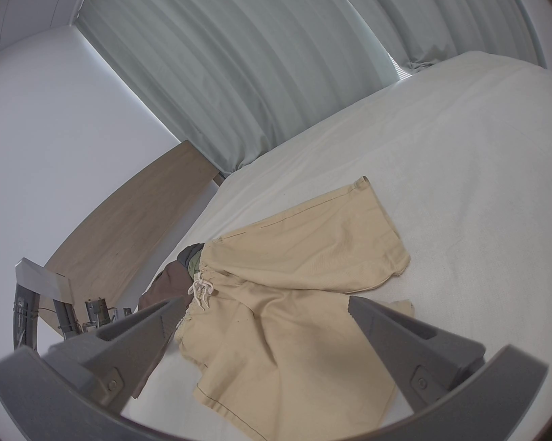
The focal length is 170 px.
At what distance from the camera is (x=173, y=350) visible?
1.067 feet

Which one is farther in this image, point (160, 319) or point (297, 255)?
point (297, 255)

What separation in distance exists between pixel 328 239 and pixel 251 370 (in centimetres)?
21.7

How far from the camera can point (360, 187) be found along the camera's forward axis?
0.323 meters

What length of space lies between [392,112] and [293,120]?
0.690 m

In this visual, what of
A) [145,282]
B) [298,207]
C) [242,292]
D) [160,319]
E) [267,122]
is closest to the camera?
[160,319]

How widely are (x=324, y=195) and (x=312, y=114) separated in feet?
2.800

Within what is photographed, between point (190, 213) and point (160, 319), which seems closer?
point (160, 319)

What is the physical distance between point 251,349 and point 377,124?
663 millimetres

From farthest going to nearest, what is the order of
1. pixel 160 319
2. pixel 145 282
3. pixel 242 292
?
pixel 145 282 > pixel 242 292 > pixel 160 319

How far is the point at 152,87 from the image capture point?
36.55 inches

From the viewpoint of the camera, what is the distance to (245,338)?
0.703 ft

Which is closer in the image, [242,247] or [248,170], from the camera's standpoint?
[242,247]

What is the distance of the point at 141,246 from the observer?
0.807 meters

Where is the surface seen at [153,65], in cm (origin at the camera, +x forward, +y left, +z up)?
(81.0, 88.0, 111.8)

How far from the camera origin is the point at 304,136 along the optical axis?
3.022 feet

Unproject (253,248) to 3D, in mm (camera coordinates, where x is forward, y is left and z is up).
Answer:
(405, 52, -67)

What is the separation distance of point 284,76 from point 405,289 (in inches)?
44.81

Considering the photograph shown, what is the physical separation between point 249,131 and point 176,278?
1.034 meters

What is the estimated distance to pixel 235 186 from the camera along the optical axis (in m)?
1.009

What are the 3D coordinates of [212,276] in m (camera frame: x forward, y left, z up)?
(0.405, 0.153, -0.139)

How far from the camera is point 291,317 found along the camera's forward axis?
22.9 cm

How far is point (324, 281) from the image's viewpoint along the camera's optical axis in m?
0.213
